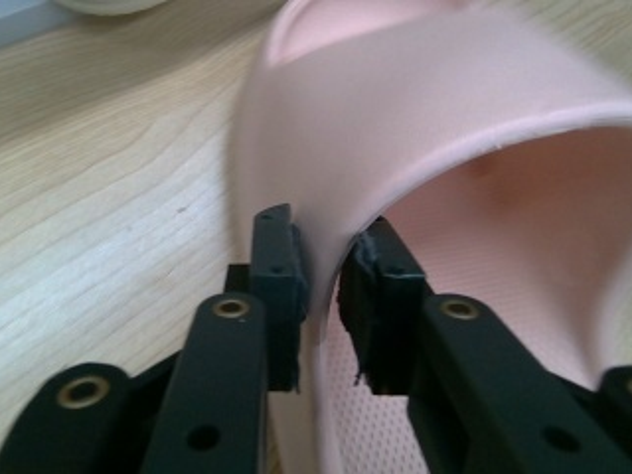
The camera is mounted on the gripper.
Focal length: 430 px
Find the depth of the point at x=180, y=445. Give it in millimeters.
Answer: 47 millimeters
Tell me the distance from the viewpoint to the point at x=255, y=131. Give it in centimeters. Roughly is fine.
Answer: 16 centimeters
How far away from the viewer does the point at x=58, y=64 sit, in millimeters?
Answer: 155 millimeters
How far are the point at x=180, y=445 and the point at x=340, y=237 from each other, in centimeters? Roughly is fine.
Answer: 6 centimeters
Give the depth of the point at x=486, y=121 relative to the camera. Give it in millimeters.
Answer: 92 millimeters
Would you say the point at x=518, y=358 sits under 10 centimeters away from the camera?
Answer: Yes
